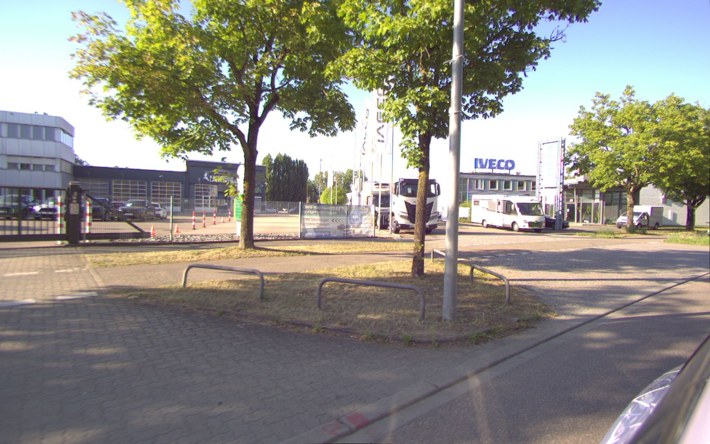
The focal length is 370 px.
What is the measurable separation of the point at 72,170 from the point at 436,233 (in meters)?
53.8

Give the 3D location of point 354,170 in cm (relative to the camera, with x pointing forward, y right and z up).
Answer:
(3552, 40, 444)

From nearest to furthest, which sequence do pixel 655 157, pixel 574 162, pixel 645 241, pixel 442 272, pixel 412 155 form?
pixel 412 155 → pixel 442 272 → pixel 645 241 → pixel 655 157 → pixel 574 162

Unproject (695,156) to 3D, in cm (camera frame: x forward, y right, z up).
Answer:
(2343, 2200, 377)

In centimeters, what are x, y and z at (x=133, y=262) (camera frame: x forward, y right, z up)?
(843, -499, -98)

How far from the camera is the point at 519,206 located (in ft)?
90.8

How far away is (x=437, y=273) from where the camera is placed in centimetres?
801

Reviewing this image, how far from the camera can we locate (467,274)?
8440 mm

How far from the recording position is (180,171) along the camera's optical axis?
57716 mm

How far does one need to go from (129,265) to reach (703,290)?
12.2 m

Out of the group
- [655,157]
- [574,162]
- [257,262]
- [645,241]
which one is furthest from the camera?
[574,162]

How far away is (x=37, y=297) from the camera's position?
5.45 meters

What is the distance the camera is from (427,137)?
778 centimetres

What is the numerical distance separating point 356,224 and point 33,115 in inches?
1907

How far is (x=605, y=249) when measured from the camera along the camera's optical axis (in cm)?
1538

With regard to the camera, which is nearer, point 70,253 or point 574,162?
point 70,253

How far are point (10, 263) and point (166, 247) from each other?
148 inches

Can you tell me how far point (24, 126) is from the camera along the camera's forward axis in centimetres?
4425

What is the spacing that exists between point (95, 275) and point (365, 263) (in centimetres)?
553

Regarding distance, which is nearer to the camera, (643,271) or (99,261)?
(99,261)

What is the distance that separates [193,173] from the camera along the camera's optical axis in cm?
5856

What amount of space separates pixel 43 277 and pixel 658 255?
1879 cm

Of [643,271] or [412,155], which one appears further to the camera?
[643,271]
